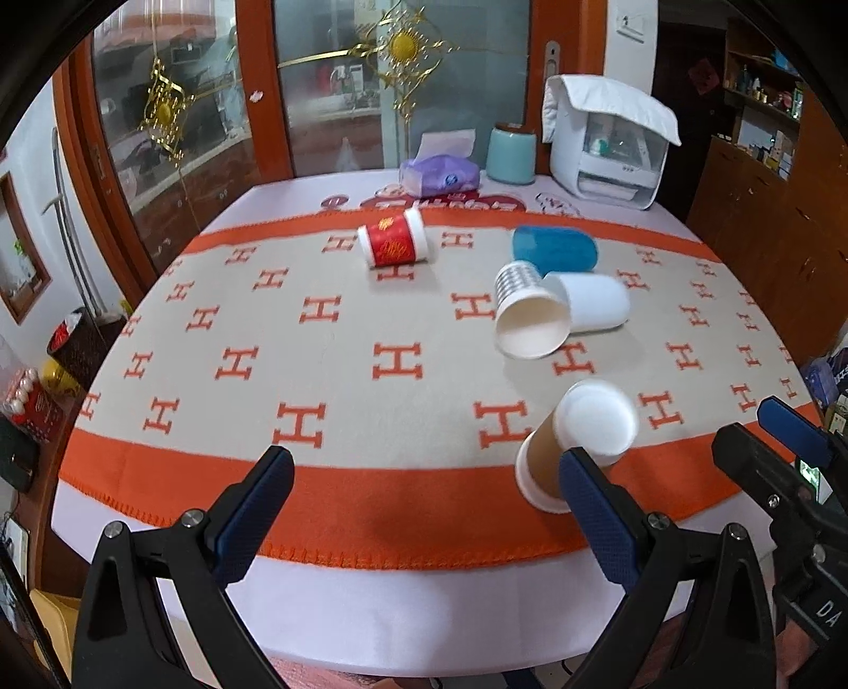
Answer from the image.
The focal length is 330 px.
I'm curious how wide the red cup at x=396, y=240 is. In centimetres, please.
7.7
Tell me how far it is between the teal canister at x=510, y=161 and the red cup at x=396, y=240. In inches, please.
16.6
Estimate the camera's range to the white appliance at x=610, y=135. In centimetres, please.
48.7
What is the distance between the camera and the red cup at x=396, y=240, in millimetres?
370
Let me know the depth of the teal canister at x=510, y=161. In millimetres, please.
590
